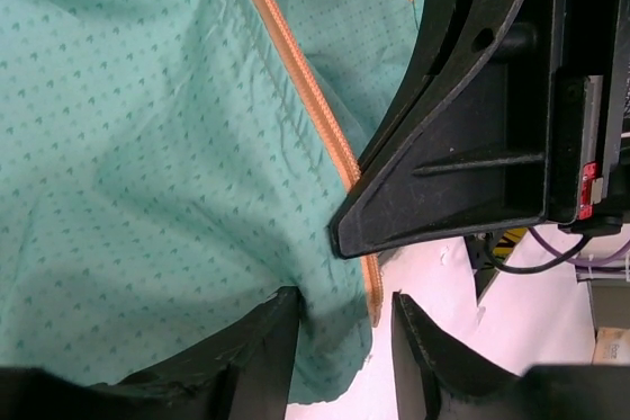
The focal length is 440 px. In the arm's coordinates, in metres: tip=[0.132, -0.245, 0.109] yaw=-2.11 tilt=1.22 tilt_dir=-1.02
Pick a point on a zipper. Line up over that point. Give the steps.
Zipper: at (333, 139)
Spot straight below the gripper: (342, 300)
Gap right in the image ≈ -0.011 m
Gap up in the image ≈ 0.052 m
Image right, in the arm's axes = (cos(yaw), sin(yaw)) = (cos(-2.11), sin(-2.11)) = (-0.513, -0.858)
Image up, in the arm's axes = (-sin(yaw), cos(yaw)) = (0.858, -0.513)
Move = gap right × image right + gap up × image up = -0.011 × (-0.513, -0.858) + 0.052 × (0.858, -0.513) = (0.050, -0.017) m
Goal = tip + move = (0.132, -0.245) + (0.050, -0.017) = (0.182, -0.262) m
Distance to move = √(0.050² + (-0.017)²) = 0.053 m
Lined up to begin with (within 0.02 m)? 0.053 ≥ 0.02, so no
